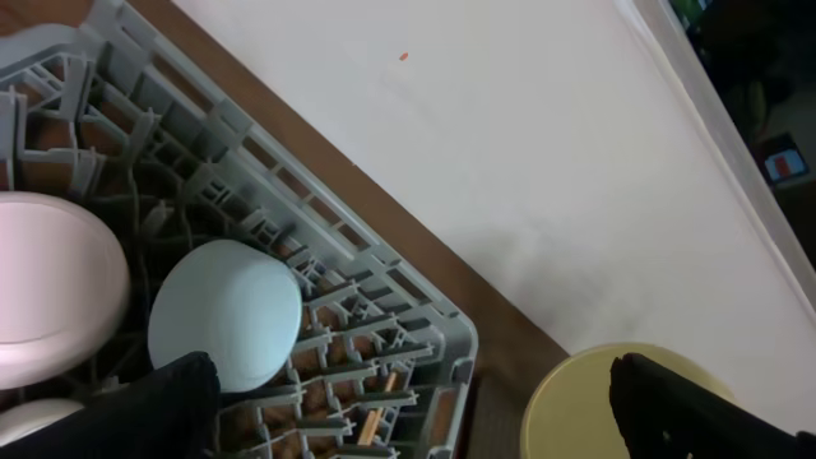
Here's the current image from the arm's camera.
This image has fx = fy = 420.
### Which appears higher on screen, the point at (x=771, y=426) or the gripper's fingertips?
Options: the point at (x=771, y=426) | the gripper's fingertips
the gripper's fingertips

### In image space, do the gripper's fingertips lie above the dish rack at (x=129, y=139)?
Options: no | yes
no

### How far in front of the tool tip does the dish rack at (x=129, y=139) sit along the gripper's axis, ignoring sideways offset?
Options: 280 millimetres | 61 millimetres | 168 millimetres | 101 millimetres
280 millimetres

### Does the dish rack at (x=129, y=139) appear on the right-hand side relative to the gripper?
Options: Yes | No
No

